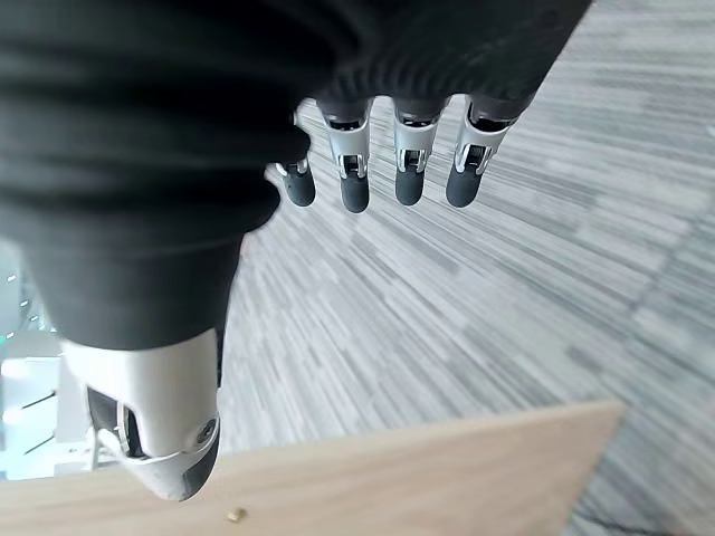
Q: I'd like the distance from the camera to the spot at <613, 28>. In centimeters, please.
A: 68.5 centimeters
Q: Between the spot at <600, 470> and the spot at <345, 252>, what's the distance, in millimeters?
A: 916 millimeters
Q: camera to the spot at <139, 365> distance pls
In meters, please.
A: 0.046 meters
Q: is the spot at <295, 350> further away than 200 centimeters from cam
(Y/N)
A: N
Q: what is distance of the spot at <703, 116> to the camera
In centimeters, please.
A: 56.1 centimeters
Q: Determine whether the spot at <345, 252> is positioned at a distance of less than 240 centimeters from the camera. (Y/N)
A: Y
